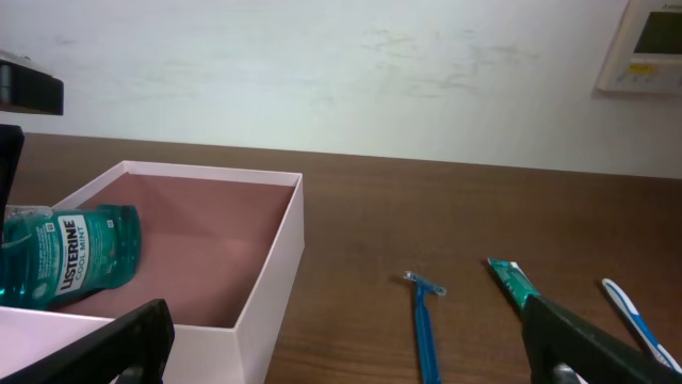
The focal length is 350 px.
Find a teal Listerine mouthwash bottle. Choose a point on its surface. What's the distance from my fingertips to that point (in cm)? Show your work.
Where the fingertips would meet: pixel (337, 317), depth ~ 9.5 cm
Teal Listerine mouthwash bottle: pixel (69, 251), depth ~ 26.6 cm
Ahead = object depth - fingertip depth = 26.6 - 9.5 = 17.1 cm
Right of the fingertips ~ -20.9 cm
Down from the fingertips ~ 1.2 cm
Total distance = sqrt(ahead**2 + right**2 + down**2) = sqrt(17.1**2 + (-20.9)**2 + 1.2**2) = 27.0 cm
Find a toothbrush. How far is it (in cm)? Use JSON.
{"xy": [621, 300], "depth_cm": 32.3}
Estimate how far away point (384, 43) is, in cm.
53.6
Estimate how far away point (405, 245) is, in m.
0.403
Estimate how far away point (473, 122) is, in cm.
58.2
